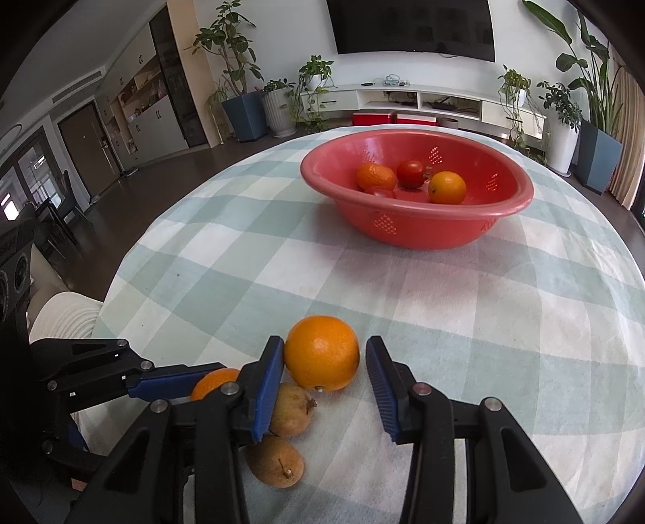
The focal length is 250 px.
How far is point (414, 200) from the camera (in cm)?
22.9
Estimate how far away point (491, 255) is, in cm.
16.5
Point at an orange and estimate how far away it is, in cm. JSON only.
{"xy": [321, 346], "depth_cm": 10.9}
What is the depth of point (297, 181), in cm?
28.8
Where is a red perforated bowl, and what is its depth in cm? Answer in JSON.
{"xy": [500, 188], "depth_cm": 16.8}
